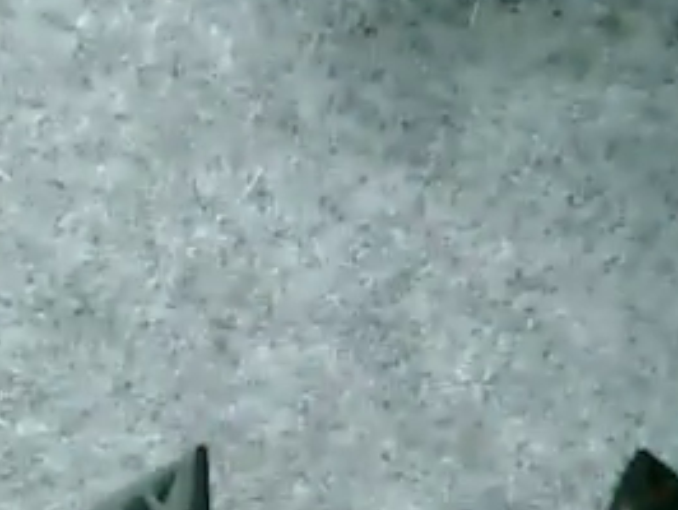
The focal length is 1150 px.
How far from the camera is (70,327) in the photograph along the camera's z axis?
0.18 metres

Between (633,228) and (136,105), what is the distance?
8.1 cm

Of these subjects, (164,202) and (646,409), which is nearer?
(164,202)

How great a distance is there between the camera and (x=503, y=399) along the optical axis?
19.7 cm

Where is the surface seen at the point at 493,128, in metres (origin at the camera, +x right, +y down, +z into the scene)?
(0.023, -0.019, 0.175)

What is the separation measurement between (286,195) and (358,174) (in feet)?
0.04

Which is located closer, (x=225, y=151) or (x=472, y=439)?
(x=225, y=151)

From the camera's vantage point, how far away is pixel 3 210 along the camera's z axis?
0.17 meters

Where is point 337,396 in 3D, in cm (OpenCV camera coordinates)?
(0.0, 2.4, 19.6)

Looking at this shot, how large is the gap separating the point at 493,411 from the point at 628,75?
0.202ft

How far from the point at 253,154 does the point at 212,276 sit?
2.2cm

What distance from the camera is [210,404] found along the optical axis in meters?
0.19

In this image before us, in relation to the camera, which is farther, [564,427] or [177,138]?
[564,427]

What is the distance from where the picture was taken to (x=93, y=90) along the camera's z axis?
0.544ft

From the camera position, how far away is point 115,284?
0.594 ft

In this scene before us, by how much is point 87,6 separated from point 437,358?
0.263ft

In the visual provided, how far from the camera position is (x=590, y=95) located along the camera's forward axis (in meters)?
0.17

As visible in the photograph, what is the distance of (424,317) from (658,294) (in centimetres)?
3.9

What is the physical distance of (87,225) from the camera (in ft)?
0.58

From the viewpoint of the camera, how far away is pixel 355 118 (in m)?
0.17

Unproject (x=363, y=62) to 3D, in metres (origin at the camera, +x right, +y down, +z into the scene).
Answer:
(0.003, -0.028, 0.168)
